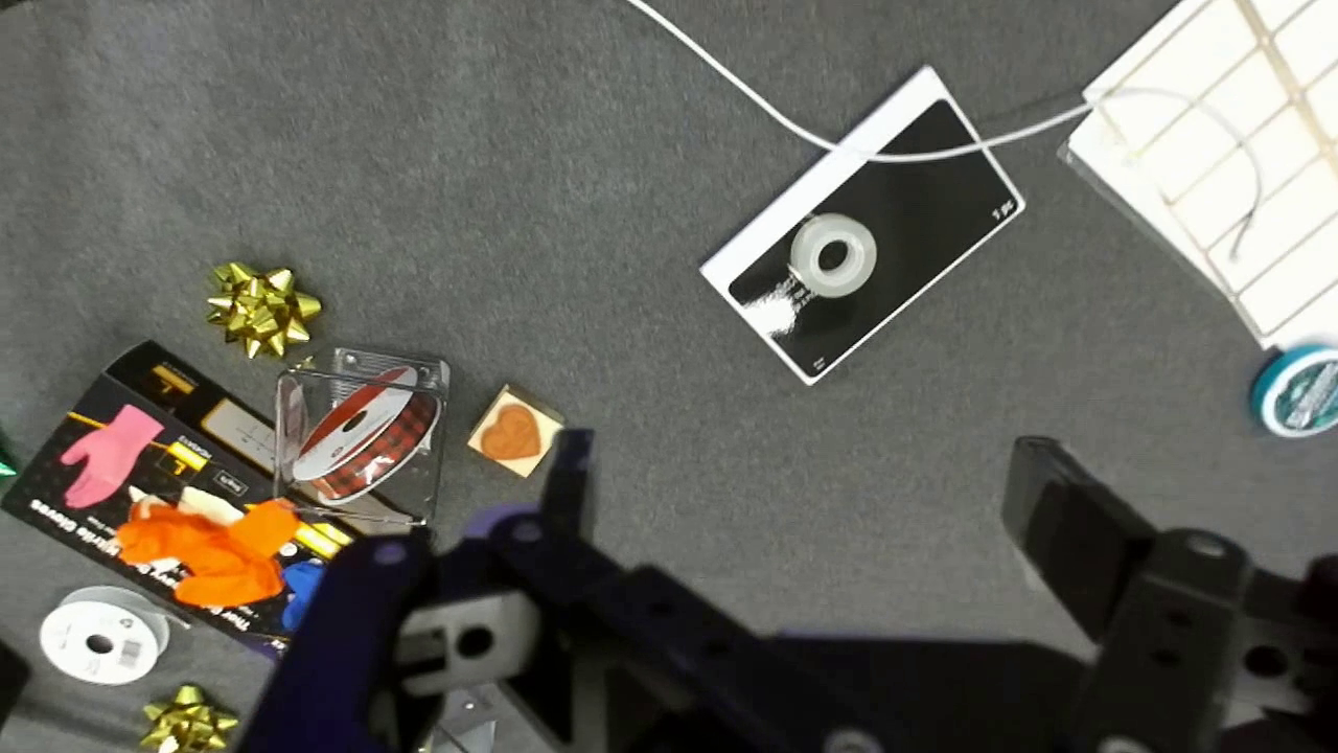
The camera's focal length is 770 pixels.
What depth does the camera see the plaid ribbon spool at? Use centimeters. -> About 45.9 cm
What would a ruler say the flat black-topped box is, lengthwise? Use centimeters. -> About 19.4 cm
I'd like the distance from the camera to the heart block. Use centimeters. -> About 54.6 cm
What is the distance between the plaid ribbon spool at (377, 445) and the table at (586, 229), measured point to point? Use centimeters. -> About 19.3 cm
